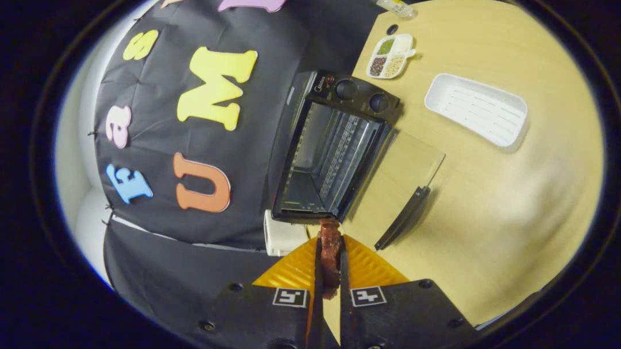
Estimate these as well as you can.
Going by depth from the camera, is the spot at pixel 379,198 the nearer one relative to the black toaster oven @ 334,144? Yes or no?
Yes.
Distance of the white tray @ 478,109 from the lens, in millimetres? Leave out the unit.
159
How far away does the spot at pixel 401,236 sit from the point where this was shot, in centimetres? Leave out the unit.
28.3
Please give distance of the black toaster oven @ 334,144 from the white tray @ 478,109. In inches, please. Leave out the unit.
14.2
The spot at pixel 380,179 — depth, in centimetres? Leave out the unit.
36.8
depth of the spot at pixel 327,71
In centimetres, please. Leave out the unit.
25.4
